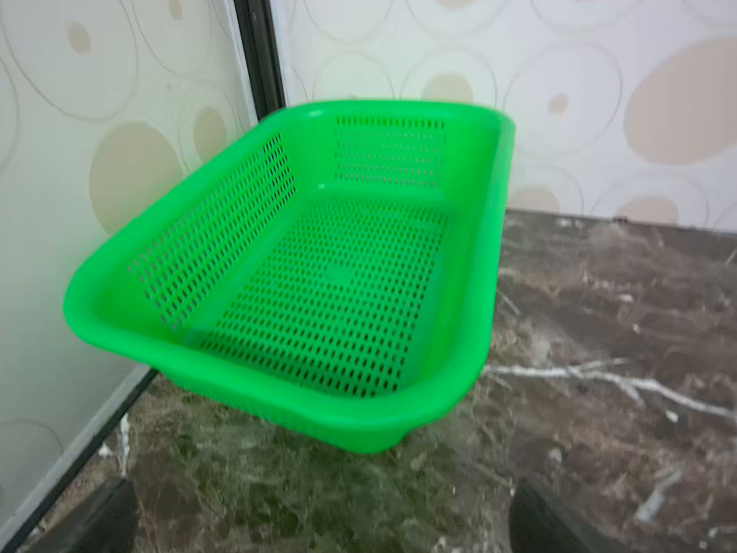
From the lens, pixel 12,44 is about 21.7 centimetres away.
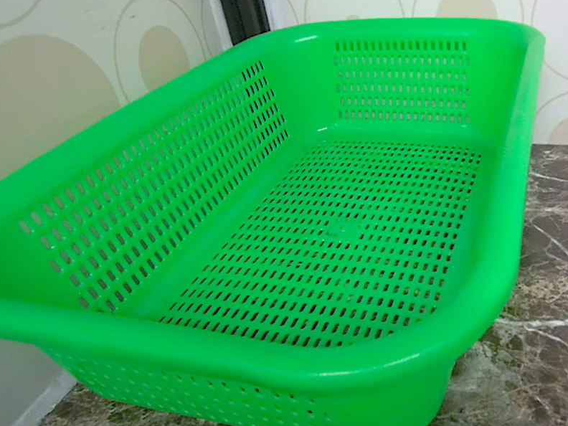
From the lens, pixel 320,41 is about 47.4 centimetres away.
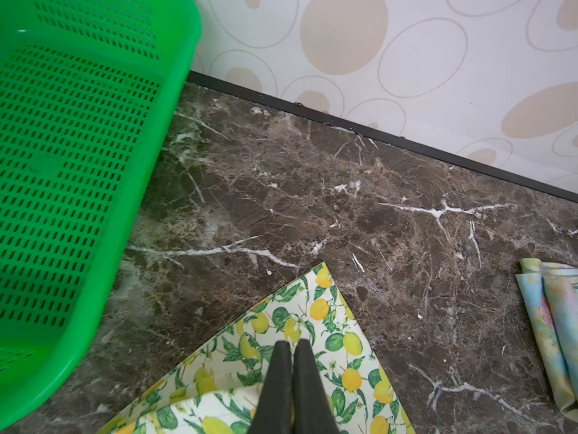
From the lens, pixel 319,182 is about 34.0 centimetres away.
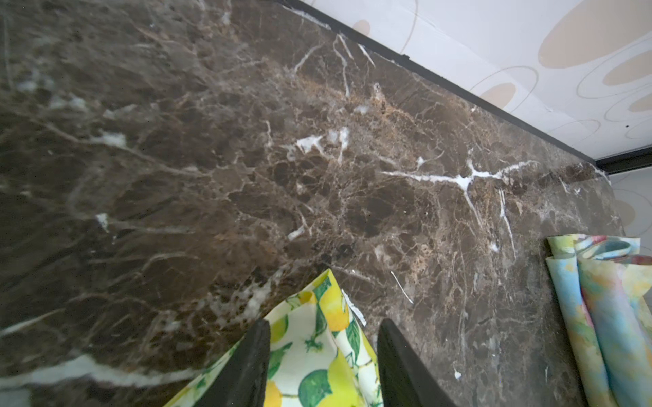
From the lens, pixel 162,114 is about 11.2 centimetres away.
